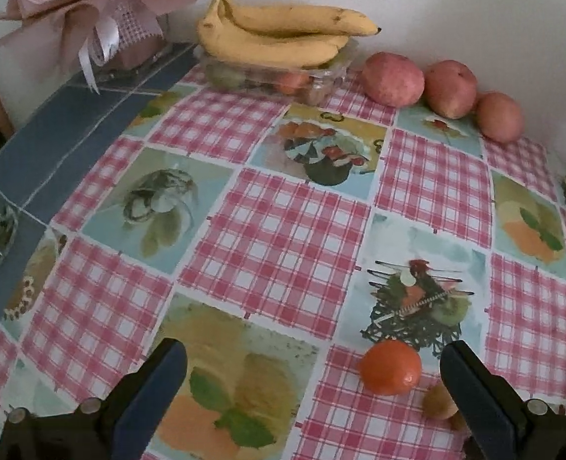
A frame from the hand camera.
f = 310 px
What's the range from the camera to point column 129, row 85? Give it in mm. 375 mm.
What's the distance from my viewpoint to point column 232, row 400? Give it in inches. 6.9 in.
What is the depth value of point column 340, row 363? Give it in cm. 19.0 cm.
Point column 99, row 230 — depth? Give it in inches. 9.6 in.
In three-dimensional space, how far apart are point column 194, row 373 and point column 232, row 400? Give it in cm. 3.2 cm.
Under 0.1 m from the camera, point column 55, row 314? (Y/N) N.
